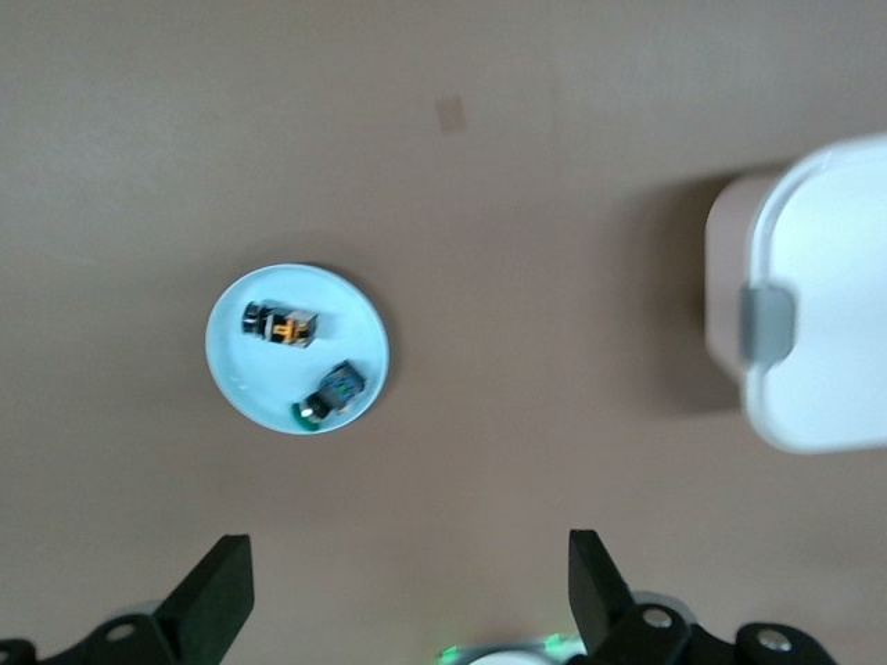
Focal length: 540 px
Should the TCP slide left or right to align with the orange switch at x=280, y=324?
left
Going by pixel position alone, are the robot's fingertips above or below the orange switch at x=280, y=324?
In the photo, the robot's fingertips are below the orange switch at x=280, y=324.
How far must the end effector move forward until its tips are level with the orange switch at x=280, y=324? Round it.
Something like 37 centimetres.
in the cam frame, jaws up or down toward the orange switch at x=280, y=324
The answer is up.
